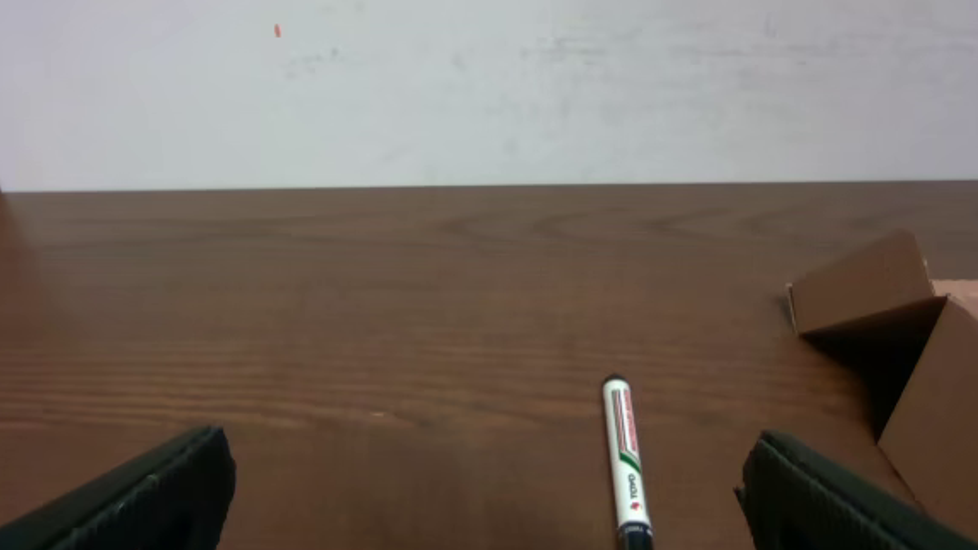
From the wrist camera view, how far is the box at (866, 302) from the fingertips?
approx. 0.304 m

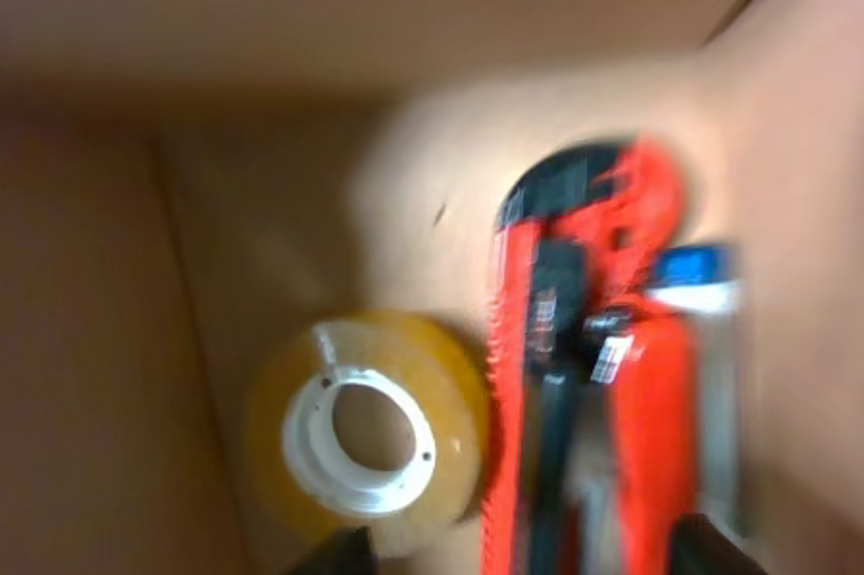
From the wrist camera view, how far is the yellow tape roll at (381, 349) from the fingertips?
approx. 0.070 m

